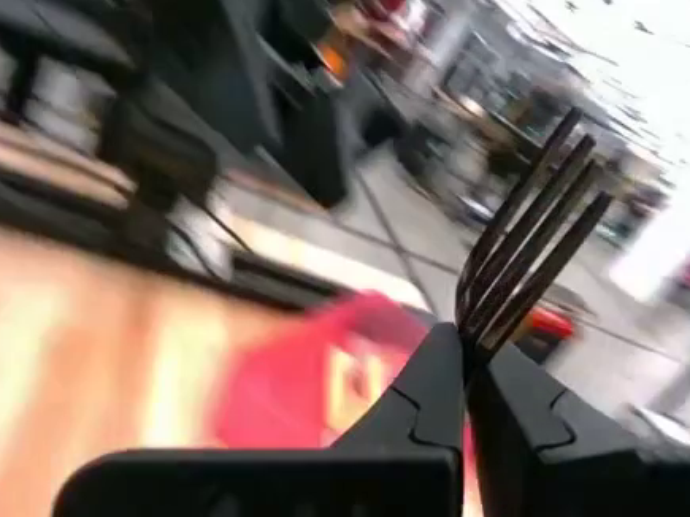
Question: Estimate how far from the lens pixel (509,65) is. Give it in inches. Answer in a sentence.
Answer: From the lens, pixel (509,65) is about 190.8 inches away.

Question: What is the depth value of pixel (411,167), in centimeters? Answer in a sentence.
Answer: Pixel (411,167) lies at roughly 499.5 centimeters from the camera.

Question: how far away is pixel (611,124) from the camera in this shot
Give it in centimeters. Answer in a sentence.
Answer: The range from the camera to pixel (611,124) is 458.3 centimeters.

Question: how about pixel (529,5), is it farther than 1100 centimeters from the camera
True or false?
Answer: False

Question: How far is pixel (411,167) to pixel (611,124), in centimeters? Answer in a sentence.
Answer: Measured in 3D, the distance from pixel (411,167) to pixel (611,124) is 195.7 centimeters.

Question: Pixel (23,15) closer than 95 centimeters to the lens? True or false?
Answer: True

